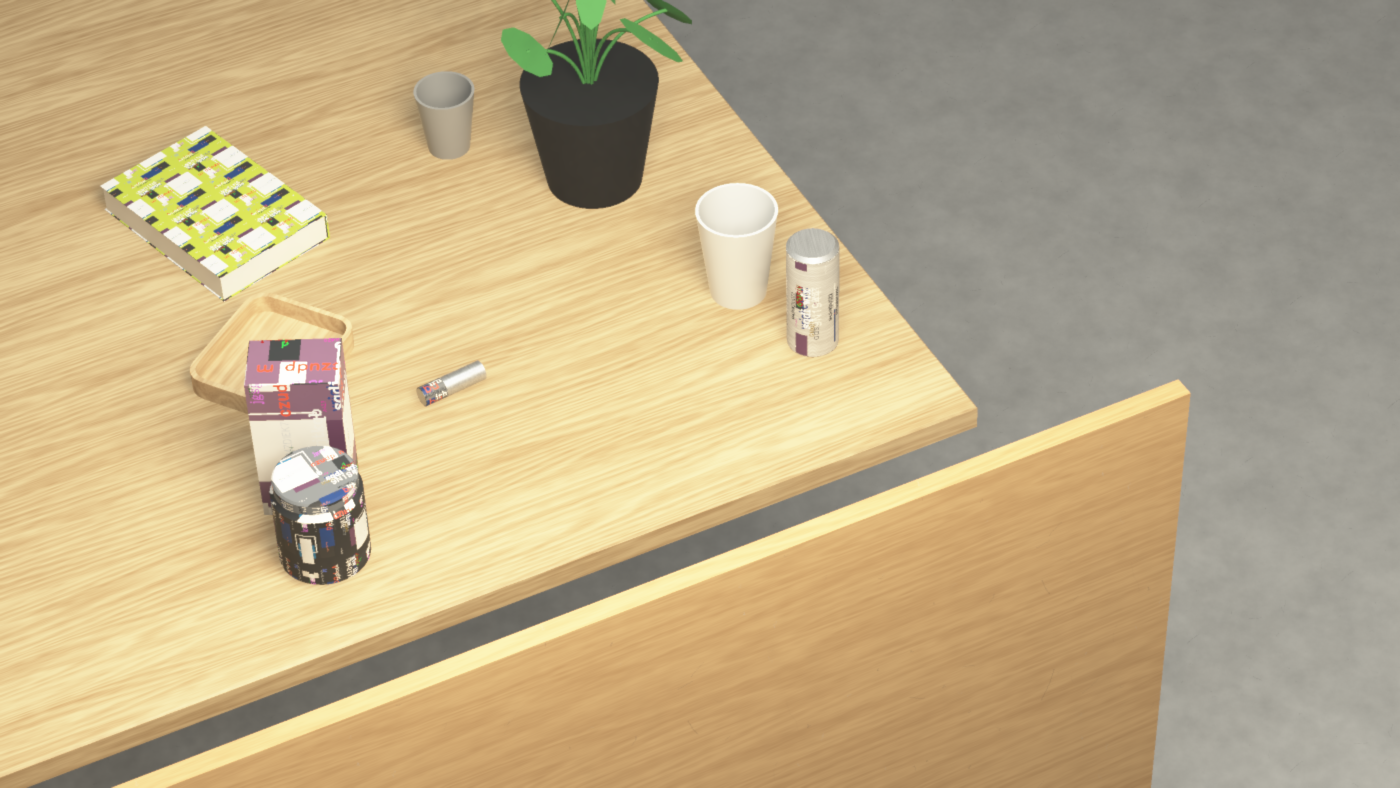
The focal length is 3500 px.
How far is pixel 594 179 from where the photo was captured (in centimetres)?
368.0

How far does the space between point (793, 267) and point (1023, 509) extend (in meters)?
0.503

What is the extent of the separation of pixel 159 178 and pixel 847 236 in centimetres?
127.0

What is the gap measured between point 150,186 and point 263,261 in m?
0.168

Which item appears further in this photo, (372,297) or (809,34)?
(809,34)

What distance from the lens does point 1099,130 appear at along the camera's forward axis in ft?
15.996

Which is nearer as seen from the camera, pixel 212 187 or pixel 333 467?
pixel 333 467

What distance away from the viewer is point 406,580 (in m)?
3.333

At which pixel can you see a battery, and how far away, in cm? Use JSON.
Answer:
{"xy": [451, 383], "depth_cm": 350.3}

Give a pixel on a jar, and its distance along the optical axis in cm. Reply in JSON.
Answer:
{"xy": [320, 515], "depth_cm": 326.6}

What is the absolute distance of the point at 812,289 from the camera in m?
3.474

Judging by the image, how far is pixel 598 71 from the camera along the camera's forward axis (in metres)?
3.657

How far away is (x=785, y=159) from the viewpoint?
15.901 feet

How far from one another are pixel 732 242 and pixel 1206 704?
96.5cm

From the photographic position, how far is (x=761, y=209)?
3.577 meters

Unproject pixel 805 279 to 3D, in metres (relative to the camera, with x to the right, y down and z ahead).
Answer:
(0.104, -0.113, 3.467)

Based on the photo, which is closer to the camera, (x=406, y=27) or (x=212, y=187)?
(x=212, y=187)

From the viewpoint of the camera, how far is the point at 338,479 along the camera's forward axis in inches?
129.07

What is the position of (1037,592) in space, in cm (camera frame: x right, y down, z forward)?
(30.3, 17.8, 314.4)
